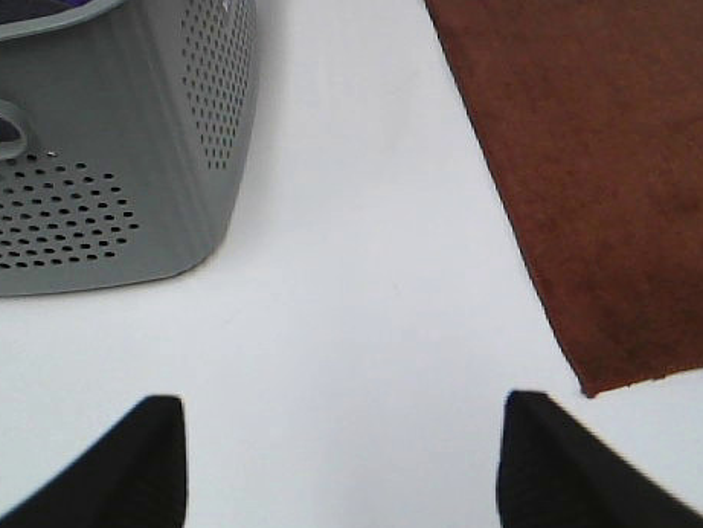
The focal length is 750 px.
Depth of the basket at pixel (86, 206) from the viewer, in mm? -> Roughly 400 mm from the viewpoint.
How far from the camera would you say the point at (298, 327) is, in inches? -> That's 17.2 in.
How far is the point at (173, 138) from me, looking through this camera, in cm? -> The camera is 39.1 cm from the point at (173, 138).
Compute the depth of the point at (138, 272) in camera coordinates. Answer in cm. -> 45.2 cm.
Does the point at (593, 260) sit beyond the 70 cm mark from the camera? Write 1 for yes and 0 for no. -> 0
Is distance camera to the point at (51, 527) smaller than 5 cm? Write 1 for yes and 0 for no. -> 0
